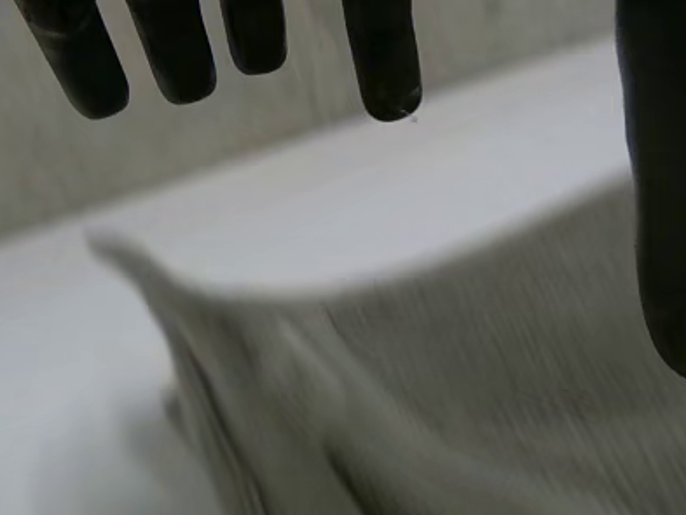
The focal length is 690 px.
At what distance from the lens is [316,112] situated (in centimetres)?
67.1

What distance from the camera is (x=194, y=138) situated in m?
0.63

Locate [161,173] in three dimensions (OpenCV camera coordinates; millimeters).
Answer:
(-163, -76, 625)

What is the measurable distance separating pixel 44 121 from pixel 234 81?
164 millimetres

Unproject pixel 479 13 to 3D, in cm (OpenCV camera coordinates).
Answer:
(14.3, -25.7, 71.1)

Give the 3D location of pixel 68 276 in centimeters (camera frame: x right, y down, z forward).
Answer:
(-19.6, 1.4, 50.1)

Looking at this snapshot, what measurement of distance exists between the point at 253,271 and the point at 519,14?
1.522ft

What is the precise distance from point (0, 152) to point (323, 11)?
0.31m

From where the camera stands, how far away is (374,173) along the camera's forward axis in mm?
554

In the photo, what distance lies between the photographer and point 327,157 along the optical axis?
24.03 inches

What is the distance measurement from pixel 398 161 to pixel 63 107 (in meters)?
0.28

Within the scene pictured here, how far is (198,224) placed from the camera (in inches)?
21.15

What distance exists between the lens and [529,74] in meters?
0.71

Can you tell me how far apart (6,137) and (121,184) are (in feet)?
0.32

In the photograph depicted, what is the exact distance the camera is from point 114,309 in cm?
44.1

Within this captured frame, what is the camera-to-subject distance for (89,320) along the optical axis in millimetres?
435

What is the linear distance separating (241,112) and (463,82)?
0.24 m

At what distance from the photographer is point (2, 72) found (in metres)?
0.55
